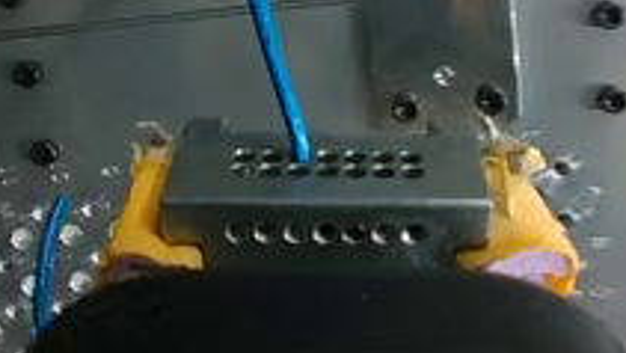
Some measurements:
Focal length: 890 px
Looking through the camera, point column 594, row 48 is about 330 mm away.
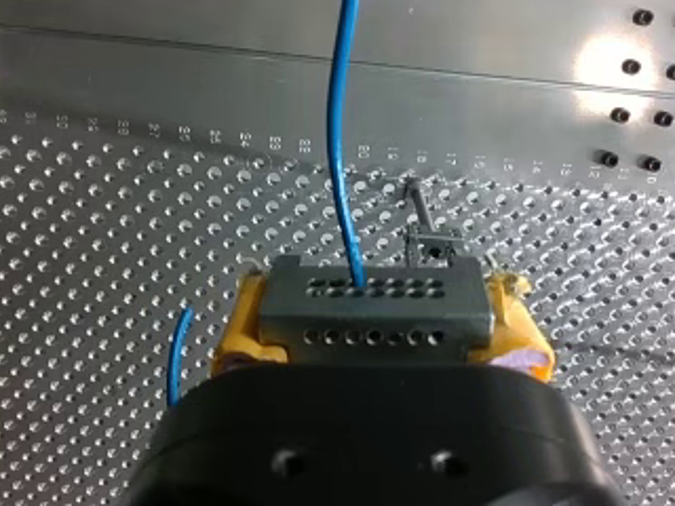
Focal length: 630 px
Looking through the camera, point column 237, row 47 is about 434 mm away.
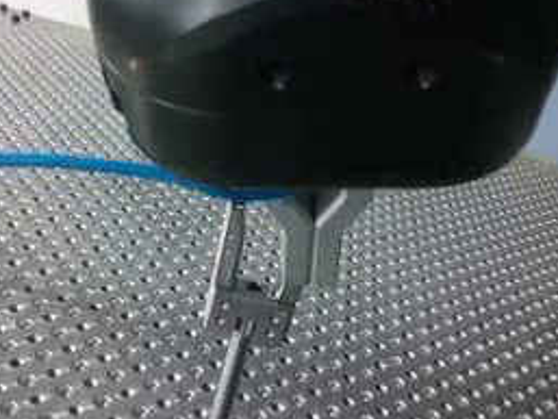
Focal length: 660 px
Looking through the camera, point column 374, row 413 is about 379 mm away.
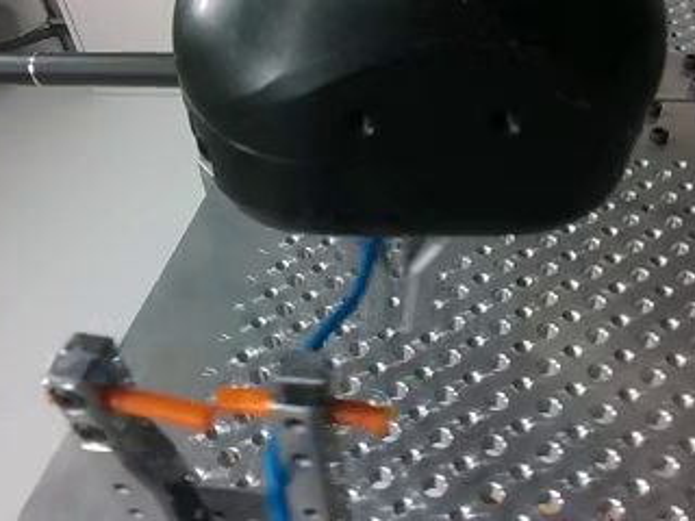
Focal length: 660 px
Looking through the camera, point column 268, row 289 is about 323 mm away.
